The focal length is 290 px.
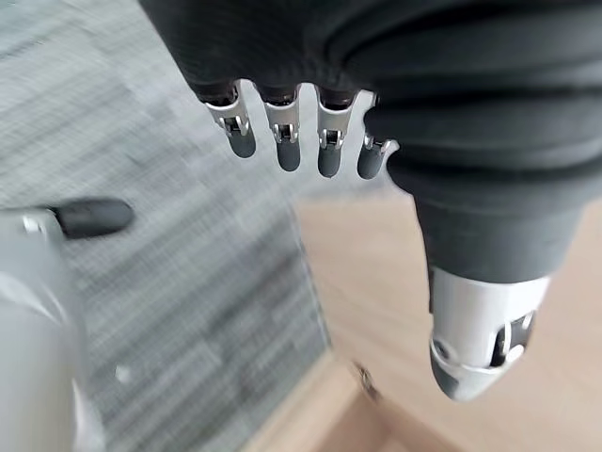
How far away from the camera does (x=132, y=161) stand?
0.518m

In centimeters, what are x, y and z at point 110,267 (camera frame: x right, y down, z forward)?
(-33.4, 4.4, 50.2)

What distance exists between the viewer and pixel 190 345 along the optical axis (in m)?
0.578

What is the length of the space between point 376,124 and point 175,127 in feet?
1.908

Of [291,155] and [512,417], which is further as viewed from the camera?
[512,417]

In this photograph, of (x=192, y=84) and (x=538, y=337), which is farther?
(x=538, y=337)

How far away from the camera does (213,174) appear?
58.7cm

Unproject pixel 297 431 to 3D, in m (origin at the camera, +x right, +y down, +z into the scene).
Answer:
(-0.021, 0.416, 0.647)

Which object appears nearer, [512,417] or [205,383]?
[512,417]

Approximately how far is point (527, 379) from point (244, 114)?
1.333ft

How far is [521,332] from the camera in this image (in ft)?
0.231

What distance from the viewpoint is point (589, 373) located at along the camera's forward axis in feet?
0.918

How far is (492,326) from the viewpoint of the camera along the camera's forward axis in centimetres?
6.9

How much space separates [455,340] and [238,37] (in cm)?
8.9

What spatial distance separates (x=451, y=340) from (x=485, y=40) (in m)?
0.064

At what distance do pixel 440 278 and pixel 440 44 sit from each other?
0.162 feet

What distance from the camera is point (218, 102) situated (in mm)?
126

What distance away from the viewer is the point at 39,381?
171 mm

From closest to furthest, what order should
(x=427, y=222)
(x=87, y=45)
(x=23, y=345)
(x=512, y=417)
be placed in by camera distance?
(x=427, y=222), (x=23, y=345), (x=512, y=417), (x=87, y=45)

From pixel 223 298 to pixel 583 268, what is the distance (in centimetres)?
55.1

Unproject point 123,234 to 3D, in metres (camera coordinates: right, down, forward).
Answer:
(-0.318, -0.012, 0.512)

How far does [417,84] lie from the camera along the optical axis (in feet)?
0.172

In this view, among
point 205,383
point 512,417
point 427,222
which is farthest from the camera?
point 205,383
